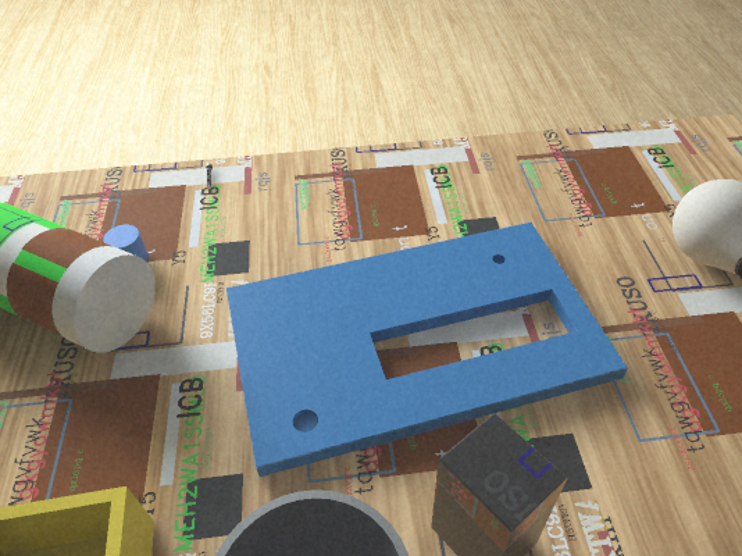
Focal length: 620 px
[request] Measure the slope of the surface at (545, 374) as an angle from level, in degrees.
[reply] About 0°
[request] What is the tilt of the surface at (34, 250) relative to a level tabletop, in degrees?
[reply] About 10°
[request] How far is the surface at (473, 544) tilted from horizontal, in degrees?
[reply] About 90°
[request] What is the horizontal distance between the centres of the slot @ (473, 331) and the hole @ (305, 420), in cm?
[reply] About 10.5 centimeters
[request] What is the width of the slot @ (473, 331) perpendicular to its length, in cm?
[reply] About 3.3 centimeters
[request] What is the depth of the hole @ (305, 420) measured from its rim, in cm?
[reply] About 0.3 centimeters
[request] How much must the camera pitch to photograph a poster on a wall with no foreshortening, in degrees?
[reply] About 47°
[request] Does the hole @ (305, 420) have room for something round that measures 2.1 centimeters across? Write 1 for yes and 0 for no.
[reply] 0
